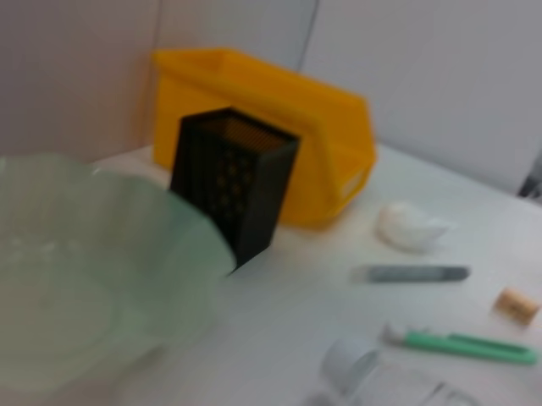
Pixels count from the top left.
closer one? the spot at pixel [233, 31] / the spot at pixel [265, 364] the spot at pixel [265, 364]
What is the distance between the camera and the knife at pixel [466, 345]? around 39.3 centimetres
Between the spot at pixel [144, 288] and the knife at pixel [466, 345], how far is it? around 24.2 centimetres
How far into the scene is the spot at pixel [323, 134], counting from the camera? around 45.0 centimetres
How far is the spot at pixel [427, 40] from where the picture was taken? around 79.3 centimetres
